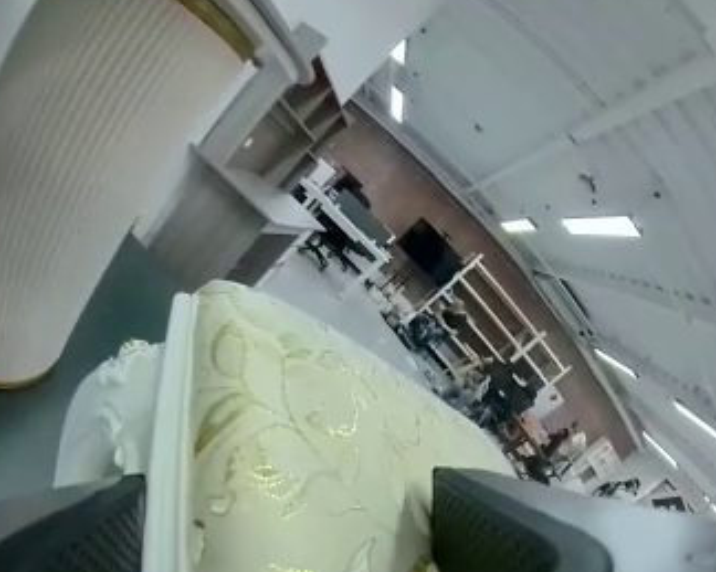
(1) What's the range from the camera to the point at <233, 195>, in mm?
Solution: 1184
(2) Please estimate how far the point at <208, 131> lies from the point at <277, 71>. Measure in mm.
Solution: 335
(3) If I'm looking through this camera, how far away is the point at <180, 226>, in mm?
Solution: 1228
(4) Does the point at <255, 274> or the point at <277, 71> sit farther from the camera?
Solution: point at <255, 274>
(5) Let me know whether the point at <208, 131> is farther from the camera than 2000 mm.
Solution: no
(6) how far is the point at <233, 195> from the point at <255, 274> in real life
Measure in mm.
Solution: 745
